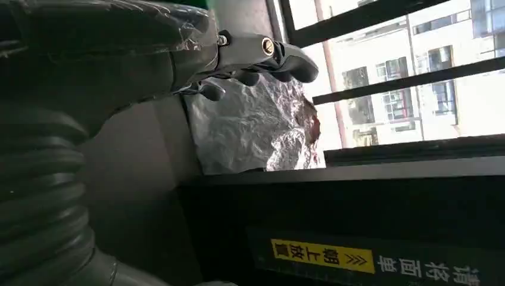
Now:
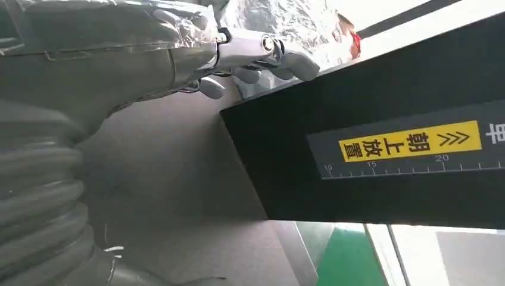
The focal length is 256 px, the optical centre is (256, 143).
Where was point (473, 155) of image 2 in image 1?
[368, 276]
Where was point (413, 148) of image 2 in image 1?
[327, 260]
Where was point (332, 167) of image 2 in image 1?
[264, 259]
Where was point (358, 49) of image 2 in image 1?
[318, 131]
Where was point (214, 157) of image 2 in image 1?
[162, 231]
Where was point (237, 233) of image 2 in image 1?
out of view
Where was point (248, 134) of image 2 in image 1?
[198, 212]
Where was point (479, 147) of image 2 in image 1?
[373, 271]
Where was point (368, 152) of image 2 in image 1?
[293, 254]
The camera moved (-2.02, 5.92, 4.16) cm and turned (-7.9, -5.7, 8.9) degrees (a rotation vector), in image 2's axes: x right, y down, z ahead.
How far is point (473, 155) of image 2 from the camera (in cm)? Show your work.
Match in image 1: (368, 276)
Lens distortion: small
Corrected for the turn = (368, 276) rotated by (7.9, 5.7, -8.9) degrees = (409, 219)
Shift in x = 409 - 473 = -64 px
Pixels from centre = 409 - 256 = 153 px
Depth = (focal length * move right - pixels from centre * move ahead) / shift = (256 * (-2.02) - 153 * 4.16) / (-64) = (-517.12 - 636.48) / (-64) = -1153.6 / (-64) = 18.0 cm
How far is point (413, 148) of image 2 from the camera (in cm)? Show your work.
Match in image 1: (327, 260)
Lens distortion: small
Corrected for the turn = (327, 260) rotated by (7.9, 5.7, -8.9) degrees = (366, 209)
Shift in y = 209 - 148 = 61 px
Pixels from centre = 209 - 143 = 66 px
Depth = (focal length * move down - pixels from centre * move ahead) / shift = (256 * 5.92 - 66 * 4.16) / 61 = (1515.52 - 274.56) / 61 = 1240.96 / 61 = 20.3 cm
